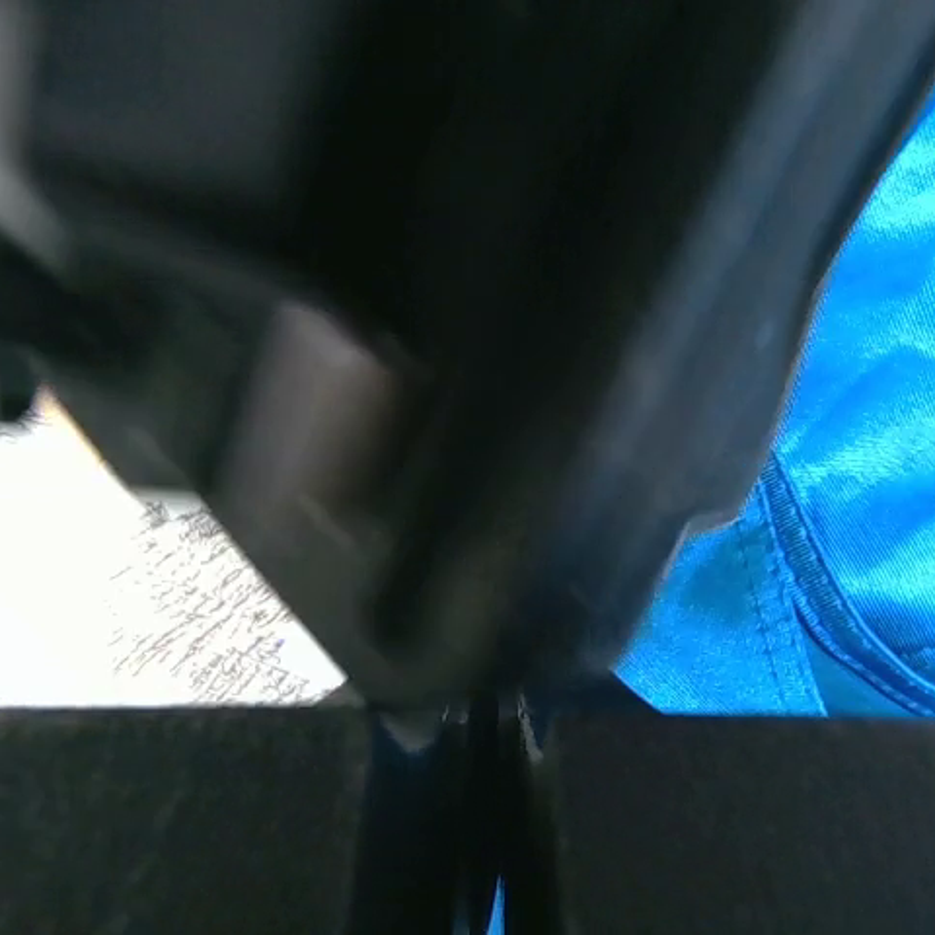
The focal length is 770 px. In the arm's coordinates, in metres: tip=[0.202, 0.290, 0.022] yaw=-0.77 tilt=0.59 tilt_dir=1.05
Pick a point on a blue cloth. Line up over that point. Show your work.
Blue cloth: at (918, 563)
Where the gripper would land: (498, 555)
Offset right in the picture ≈ 0.081 m
Offset up in the picture ≈ 0.004 m
Picture right, in the arm's axes = (cos(yaw), sin(yaw)) = (cos(-0.77), sin(-0.77)) = (0.718, -0.696)
Picture up, in the arm's axes = (-sin(yaw), cos(yaw)) = (0.696, 0.718)
Move = offset right × picture right + offset up × picture up = 0.081 × (0.718, -0.696) + 0.004 × (0.696, 0.718) = (0.061, -0.054) m
Target = tip + move = (0.202, 0.290) + (0.061, -0.054) = (0.263, 0.236) m
Length of the move = √(0.061² + (-0.054)²) = 0.081 m
Lined up already (within 0.02 m)? 0.081 ≥ 0.02, so no
